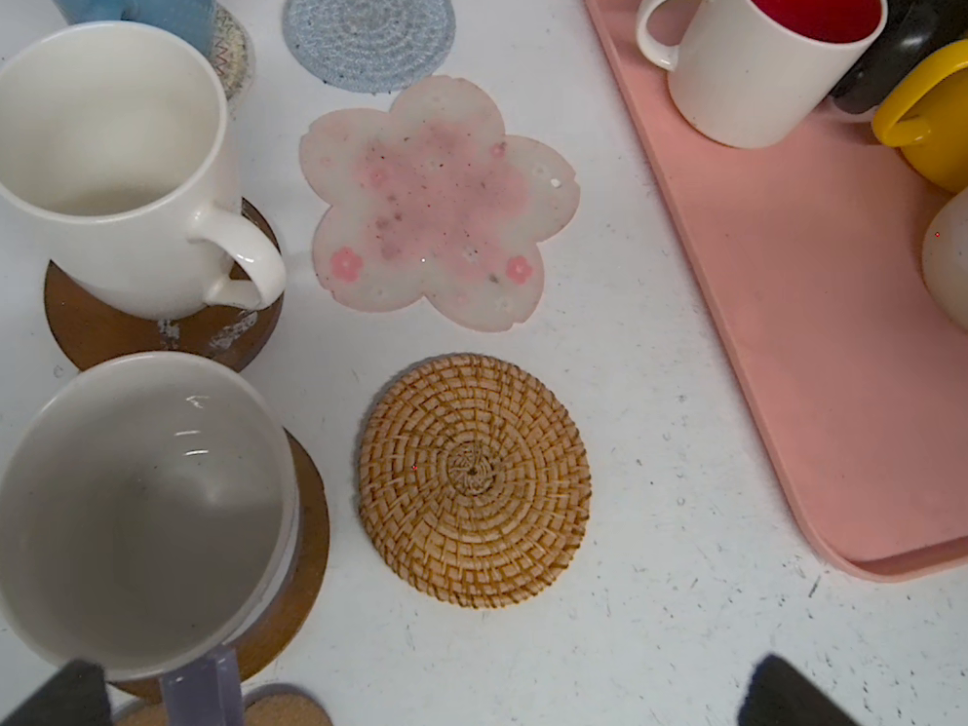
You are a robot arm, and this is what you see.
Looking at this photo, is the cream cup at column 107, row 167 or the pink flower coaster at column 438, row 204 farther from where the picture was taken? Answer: pink flower coaster
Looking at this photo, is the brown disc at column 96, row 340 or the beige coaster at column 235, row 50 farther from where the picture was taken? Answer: beige coaster
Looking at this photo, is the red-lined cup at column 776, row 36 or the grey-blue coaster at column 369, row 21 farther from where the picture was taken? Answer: grey-blue coaster
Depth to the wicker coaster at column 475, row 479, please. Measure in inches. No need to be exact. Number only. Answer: 12
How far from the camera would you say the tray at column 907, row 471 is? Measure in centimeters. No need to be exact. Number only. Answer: 32
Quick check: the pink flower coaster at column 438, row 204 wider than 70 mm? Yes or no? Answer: Yes
